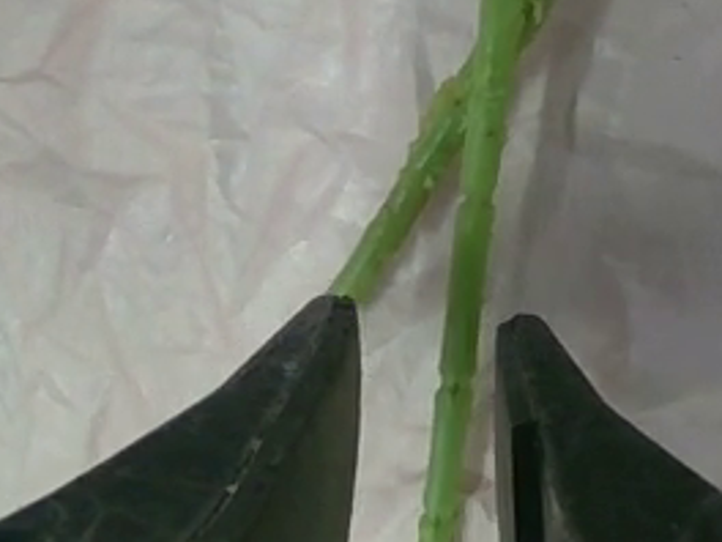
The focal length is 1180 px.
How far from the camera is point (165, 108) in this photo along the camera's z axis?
0.178 m

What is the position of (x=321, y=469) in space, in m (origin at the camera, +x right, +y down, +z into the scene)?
(-0.004, 0.020, 0.121)

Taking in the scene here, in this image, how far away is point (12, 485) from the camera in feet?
0.725

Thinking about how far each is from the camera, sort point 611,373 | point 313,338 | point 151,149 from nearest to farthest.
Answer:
point 313,338 → point 611,373 → point 151,149

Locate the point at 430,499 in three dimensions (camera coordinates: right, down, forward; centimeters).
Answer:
(1.0, 3.2, 16.8)

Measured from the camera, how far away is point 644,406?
14.9cm

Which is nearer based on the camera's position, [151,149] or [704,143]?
[704,143]

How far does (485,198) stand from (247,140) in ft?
0.136

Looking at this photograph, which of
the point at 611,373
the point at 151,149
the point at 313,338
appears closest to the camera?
the point at 313,338

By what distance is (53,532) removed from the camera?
3.18 inches

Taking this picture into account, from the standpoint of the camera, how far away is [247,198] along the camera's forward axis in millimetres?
175

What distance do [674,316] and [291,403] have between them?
5.8 cm

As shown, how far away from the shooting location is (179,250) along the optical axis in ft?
0.603

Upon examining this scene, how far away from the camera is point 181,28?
17.3 cm

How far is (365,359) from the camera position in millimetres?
170

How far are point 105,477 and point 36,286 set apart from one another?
113mm

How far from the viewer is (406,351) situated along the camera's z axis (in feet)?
0.547

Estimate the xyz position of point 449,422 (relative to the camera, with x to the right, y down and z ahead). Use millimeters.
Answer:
(13, 21, 162)

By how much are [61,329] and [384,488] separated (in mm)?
63

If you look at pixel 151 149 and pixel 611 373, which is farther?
pixel 151 149

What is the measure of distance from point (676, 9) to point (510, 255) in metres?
0.038

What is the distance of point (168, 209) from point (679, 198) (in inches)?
3.16

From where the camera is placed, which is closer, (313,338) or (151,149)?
(313,338)
